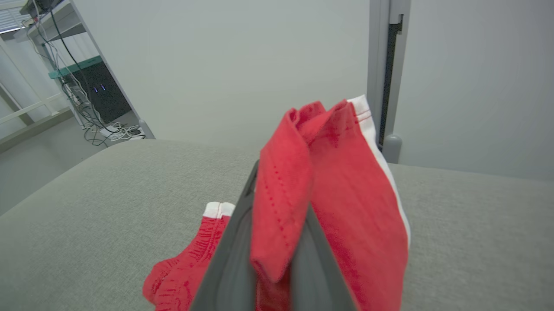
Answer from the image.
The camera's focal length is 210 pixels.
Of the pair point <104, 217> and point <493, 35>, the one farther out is point <493, 35>.
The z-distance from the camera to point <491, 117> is 16.0 in.
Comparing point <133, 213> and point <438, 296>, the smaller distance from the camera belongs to point <438, 296>.
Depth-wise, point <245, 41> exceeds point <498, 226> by 14.5 in.
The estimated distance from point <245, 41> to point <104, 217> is 19.1 in.
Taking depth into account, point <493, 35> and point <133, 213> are 24.6 in apart.
